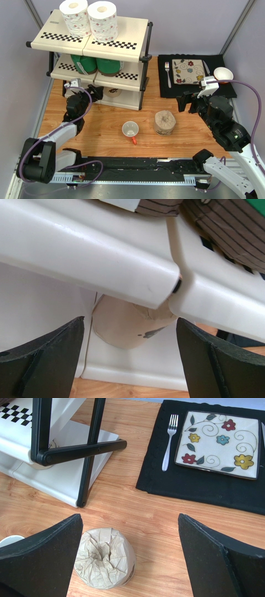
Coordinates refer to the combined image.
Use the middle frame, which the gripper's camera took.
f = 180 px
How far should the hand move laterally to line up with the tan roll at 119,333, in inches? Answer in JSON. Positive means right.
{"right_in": -0.6}
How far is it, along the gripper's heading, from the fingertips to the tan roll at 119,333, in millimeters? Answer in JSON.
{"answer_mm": 42}
